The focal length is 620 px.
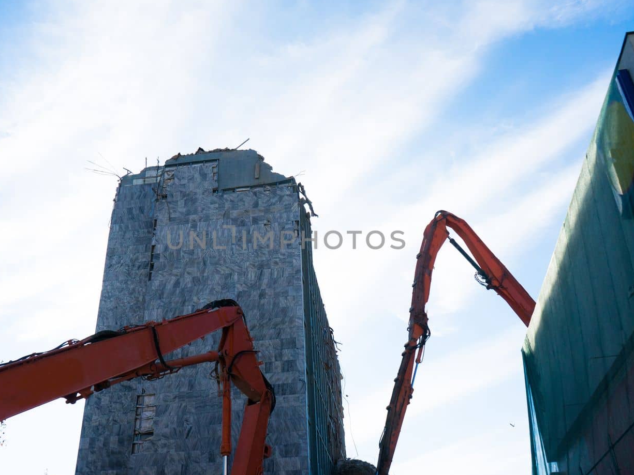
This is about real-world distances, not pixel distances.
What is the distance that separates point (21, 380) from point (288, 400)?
37.1 ft

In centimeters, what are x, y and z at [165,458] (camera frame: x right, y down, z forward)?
(-438, 639, 1785)

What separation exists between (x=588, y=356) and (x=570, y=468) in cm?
361

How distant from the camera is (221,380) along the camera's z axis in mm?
12446

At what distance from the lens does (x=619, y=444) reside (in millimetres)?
11219

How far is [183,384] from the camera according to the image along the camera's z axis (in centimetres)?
1906

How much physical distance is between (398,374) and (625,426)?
8.74m

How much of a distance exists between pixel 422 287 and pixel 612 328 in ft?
30.2

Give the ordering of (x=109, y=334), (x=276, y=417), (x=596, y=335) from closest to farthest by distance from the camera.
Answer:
(x=109, y=334), (x=596, y=335), (x=276, y=417)

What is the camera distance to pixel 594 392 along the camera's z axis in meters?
11.8

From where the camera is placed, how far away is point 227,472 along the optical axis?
1581cm

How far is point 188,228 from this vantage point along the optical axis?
22.1 metres

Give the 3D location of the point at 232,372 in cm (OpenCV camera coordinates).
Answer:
(-171, 274, 1253)

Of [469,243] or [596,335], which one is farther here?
[469,243]

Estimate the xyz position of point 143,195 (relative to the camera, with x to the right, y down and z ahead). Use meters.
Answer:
(-6.62, -1.59, 23.45)

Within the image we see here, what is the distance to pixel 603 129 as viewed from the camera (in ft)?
36.9

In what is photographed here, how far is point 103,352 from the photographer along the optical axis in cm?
929

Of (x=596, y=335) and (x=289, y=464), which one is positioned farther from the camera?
(x=289, y=464)

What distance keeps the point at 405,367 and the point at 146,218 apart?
1080 centimetres

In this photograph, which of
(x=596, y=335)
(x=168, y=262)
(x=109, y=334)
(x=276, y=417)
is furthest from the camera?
(x=168, y=262)

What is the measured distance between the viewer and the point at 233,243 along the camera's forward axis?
70.5 ft

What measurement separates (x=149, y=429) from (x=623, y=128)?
15.0m

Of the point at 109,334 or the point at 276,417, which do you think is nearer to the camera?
the point at 109,334
